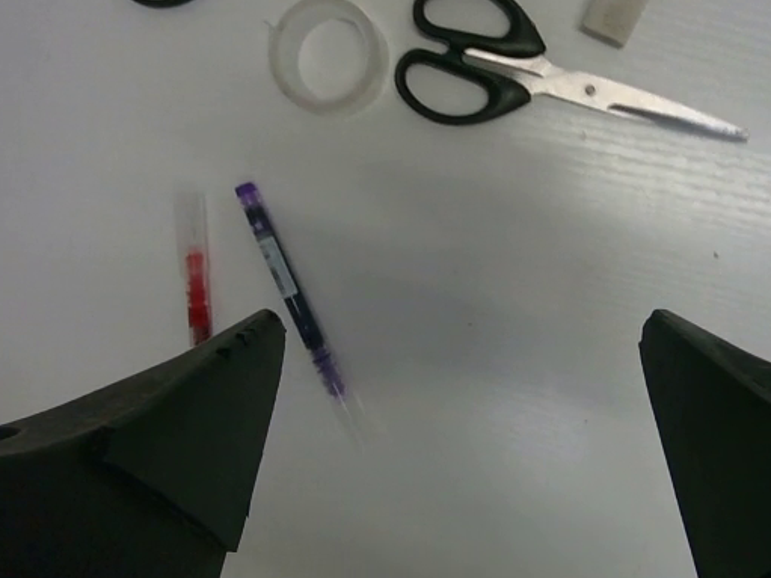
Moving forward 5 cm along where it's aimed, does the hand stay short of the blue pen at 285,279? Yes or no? Yes
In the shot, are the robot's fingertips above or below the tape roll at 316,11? Below
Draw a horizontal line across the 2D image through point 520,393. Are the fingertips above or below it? Above
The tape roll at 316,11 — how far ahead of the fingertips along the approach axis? 17.6 cm
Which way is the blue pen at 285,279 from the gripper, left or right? Left
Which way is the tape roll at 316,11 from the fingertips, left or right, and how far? Left: 6.7 cm
